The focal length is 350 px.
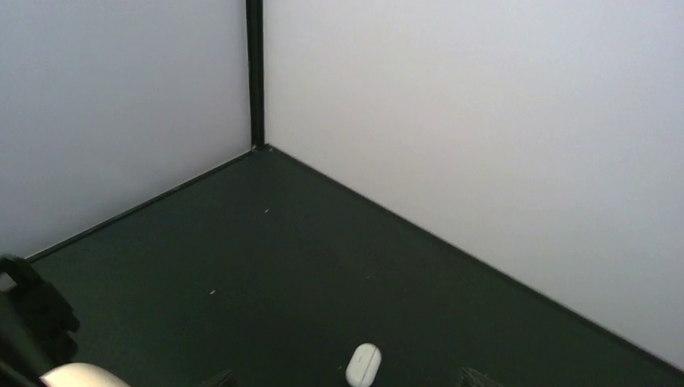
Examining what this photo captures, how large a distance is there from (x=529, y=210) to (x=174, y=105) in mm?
756

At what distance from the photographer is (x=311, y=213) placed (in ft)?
2.578

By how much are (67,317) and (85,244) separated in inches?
21.13

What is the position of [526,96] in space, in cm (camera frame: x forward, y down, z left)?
(55.4, -15.7, -30.1)

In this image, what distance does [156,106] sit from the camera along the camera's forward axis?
2.399 ft

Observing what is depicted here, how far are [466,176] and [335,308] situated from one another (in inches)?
13.90

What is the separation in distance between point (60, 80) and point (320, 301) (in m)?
0.573

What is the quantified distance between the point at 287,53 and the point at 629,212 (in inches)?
28.66

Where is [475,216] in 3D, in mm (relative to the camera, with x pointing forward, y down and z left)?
(711, 44, -280)

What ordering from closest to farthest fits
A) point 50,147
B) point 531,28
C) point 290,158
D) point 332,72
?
point 531,28, point 50,147, point 332,72, point 290,158

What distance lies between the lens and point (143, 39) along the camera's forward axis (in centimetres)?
64.8

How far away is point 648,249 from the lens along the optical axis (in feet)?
1.800

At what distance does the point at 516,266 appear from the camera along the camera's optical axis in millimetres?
706

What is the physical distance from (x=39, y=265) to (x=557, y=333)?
917 mm

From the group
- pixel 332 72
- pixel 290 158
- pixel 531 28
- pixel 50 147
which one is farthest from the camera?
pixel 290 158

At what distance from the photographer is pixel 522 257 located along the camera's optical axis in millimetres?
690

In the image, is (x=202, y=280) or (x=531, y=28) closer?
(x=531, y=28)

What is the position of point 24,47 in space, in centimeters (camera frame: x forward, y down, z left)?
(52.0, -22.2, 47.1)

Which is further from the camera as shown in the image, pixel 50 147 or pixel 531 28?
pixel 50 147

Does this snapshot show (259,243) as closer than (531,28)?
No

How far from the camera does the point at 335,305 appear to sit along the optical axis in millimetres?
605

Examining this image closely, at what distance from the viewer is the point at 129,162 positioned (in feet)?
2.428

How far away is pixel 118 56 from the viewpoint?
62.6 centimetres
